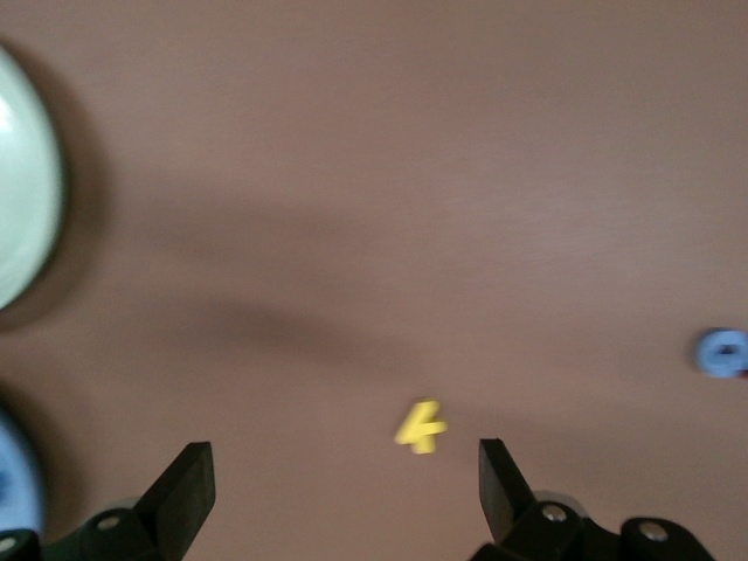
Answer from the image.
- left shift needed to align gripper with the yellow letter at (421,427)? True or false?
- False.
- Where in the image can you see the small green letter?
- No small green letter visible.
